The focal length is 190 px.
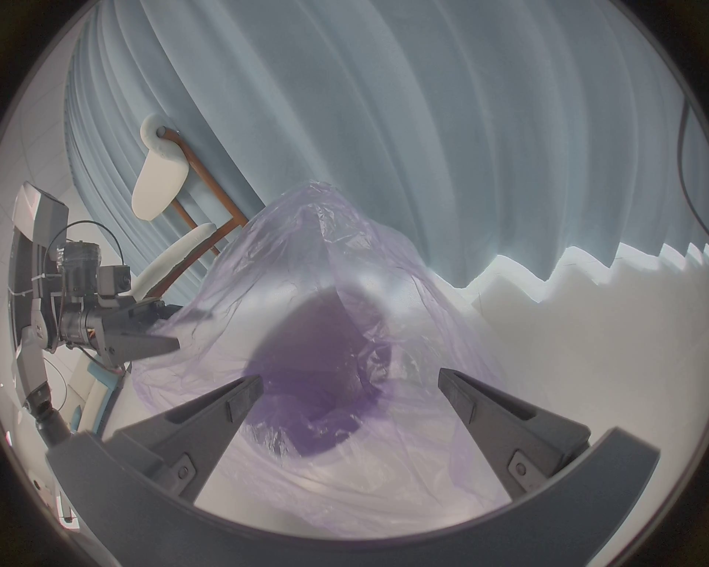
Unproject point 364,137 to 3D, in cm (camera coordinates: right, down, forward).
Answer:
(2.0, -26.9, 30.0)

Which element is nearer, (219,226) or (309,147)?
(309,147)

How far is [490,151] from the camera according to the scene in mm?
260

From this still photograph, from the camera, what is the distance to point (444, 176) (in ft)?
0.82

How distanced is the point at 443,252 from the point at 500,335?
213 millimetres

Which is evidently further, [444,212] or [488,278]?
[488,278]

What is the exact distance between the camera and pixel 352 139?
0.959 feet

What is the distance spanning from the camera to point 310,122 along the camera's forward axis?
250 millimetres

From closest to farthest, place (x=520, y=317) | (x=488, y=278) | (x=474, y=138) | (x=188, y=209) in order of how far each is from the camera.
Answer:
(x=474, y=138), (x=520, y=317), (x=488, y=278), (x=188, y=209)

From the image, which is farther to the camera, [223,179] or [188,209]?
[188,209]

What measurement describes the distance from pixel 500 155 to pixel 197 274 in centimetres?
120.0

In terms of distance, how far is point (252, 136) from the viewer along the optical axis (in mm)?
335

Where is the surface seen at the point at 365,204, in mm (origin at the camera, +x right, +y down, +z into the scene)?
(22, -156, 356)

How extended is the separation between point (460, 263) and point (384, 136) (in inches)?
11.40

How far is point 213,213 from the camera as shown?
1.880 ft

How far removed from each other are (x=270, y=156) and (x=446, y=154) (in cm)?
37.2

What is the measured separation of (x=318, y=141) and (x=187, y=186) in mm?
589

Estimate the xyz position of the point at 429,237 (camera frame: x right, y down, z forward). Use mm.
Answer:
(167, -105, 404)

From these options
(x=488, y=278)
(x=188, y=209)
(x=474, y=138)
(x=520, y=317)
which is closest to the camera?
(x=474, y=138)

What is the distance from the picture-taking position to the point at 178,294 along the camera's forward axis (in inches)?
46.62

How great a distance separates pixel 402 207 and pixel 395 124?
0.17 meters

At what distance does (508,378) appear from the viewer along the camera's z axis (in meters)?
0.27

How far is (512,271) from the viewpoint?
39.8 centimetres
